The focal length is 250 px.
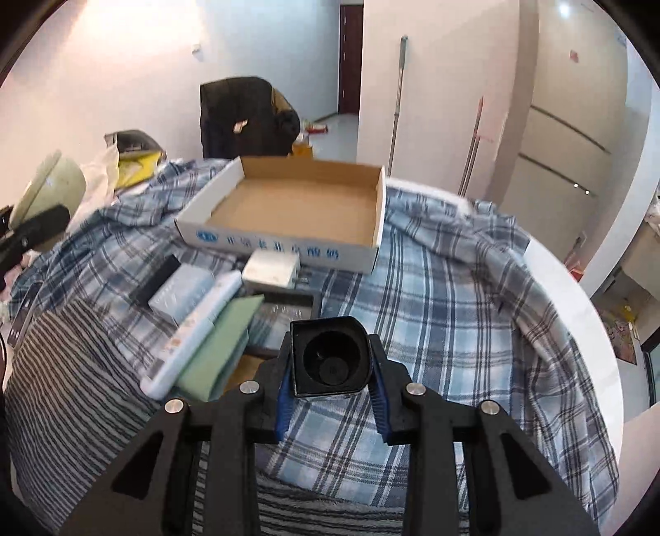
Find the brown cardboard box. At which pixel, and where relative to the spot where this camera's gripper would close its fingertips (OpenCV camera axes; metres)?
(297, 206), offset (-0.044, -0.132, 0.213)

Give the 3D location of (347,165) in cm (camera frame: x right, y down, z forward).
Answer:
(2.7, -16.5, 35.7)

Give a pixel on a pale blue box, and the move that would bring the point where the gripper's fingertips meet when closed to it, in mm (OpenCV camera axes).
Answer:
(186, 291), offset (-138, -21, 88)

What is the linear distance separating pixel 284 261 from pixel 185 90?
6.741 feet

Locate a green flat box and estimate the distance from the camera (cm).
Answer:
(219, 346), 17.4 cm

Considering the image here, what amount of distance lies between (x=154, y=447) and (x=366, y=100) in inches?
69.64

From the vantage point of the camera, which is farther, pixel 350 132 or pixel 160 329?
pixel 350 132

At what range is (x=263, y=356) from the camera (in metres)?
0.184

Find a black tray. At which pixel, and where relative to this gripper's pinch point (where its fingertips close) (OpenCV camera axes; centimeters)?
(285, 307), offset (-4.2, -0.6, 10.5)

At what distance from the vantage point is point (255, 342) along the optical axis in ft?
0.683

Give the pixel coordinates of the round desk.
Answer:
(578, 289)

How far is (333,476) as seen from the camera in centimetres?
13.5

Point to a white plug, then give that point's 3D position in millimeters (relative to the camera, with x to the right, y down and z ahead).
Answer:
(270, 268), at (-56, -6, 241)

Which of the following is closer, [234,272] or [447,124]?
[234,272]

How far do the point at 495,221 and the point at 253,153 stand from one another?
1.432 meters

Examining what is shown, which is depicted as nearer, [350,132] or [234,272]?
[234,272]

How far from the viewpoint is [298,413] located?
0.168m

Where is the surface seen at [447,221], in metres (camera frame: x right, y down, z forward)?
(0.152, -0.069, 0.295)

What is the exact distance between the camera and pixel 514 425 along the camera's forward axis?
0.051 m

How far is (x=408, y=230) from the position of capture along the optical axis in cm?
31.2

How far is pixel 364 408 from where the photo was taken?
0.171m

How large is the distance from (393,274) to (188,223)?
239 mm

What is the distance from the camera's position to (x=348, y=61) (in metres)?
3.027
